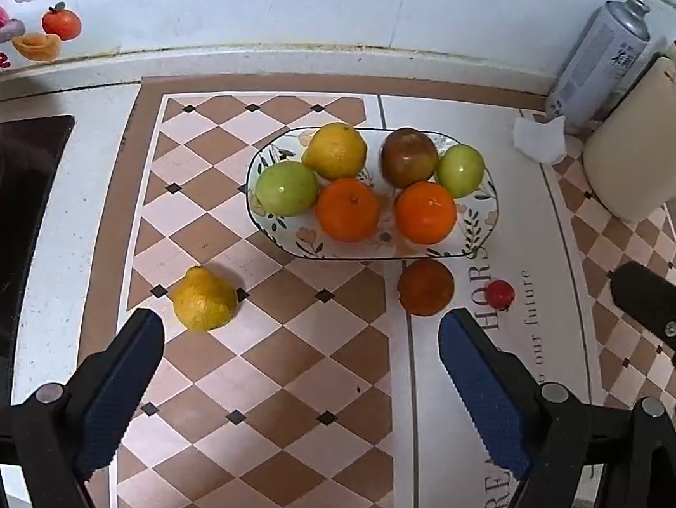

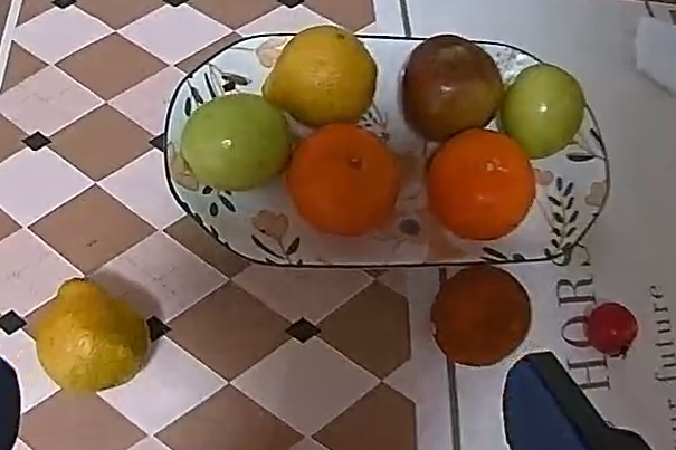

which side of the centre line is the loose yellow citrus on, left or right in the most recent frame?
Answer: left
